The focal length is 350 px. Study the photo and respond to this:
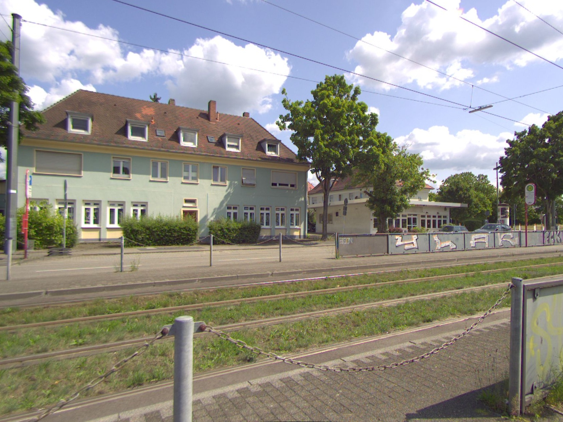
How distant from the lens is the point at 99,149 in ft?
77.2

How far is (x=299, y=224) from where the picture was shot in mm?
30172

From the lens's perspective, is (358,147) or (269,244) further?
(358,147)

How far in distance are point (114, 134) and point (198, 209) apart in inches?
295

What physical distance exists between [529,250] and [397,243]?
23.6 feet

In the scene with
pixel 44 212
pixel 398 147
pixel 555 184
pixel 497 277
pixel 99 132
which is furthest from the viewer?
pixel 555 184

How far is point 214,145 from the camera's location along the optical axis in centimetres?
2798

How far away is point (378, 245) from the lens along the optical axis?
45.5ft

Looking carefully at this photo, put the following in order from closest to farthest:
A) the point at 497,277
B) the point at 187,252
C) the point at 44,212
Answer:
the point at 497,277 < the point at 187,252 < the point at 44,212

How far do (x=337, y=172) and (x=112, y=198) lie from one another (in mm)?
15528

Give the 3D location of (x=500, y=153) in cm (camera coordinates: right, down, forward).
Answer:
(2715, -683, 4135)

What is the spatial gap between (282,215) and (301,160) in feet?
15.9

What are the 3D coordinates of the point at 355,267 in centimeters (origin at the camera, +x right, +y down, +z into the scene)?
(239, 175, 1097)

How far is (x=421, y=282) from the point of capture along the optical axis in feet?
27.4

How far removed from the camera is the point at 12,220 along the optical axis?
661 inches

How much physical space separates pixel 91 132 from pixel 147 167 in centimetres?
409

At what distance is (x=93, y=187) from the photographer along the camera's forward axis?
23317 millimetres

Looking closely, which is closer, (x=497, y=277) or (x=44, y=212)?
(x=497, y=277)

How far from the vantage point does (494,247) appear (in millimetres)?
17087

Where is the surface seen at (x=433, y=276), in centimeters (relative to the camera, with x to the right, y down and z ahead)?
(426, 175, 945)

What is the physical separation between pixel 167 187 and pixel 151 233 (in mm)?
4991

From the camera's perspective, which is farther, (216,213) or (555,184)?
(555,184)

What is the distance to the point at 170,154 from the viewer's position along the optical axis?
25.4 metres
